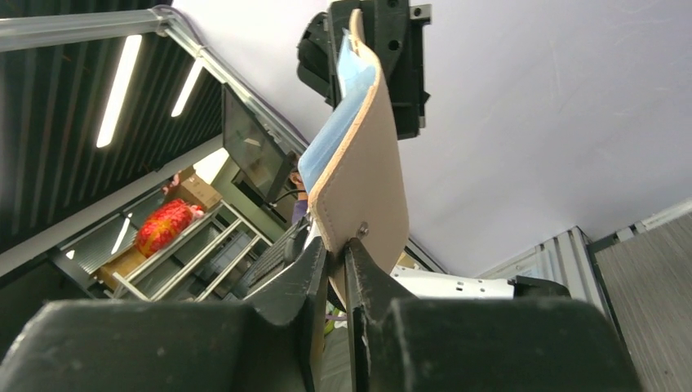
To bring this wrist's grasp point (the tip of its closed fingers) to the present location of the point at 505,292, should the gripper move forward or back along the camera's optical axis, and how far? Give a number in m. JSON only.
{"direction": "forward", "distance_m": 0.298}

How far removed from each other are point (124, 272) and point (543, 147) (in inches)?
147.17

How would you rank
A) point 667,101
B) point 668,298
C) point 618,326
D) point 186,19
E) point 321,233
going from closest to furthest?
1. point 321,233
2. point 668,298
3. point 618,326
4. point 667,101
5. point 186,19

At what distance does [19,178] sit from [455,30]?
133.91 inches

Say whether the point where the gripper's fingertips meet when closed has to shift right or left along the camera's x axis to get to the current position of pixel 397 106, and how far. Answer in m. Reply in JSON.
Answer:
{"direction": "right", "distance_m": 0.043}

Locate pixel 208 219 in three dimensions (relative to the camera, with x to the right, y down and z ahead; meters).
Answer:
(-1.564, 0.221, 4.143)

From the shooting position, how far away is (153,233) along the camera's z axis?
3528 millimetres

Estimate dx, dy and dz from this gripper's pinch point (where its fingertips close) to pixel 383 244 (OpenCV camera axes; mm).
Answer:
(23, 3, 16)

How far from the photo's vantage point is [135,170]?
3941mm

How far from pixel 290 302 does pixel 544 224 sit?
76.1 centimetres

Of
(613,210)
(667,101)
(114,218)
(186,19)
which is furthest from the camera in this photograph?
(114,218)

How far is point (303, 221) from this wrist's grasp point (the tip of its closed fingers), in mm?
661

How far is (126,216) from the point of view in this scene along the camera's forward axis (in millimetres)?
3972

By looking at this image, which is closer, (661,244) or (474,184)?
(661,244)

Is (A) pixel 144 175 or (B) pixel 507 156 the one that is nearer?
(B) pixel 507 156

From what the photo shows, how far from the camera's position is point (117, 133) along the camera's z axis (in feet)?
10.69

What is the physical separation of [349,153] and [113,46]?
3.11 metres

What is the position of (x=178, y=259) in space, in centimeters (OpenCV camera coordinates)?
(-180.6, 65.1, 388.9)

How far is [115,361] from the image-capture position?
0.03 meters

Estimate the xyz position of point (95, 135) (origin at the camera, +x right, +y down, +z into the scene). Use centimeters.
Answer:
(-212.0, -55.6, 301.6)

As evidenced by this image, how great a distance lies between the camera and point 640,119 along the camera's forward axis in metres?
0.56

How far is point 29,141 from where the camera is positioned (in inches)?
99.86

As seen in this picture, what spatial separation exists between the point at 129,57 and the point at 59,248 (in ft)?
6.82

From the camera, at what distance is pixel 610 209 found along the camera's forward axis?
0.65 metres

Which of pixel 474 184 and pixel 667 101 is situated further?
pixel 474 184

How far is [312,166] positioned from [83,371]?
0.10 m

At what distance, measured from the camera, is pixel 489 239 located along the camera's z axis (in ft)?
2.54
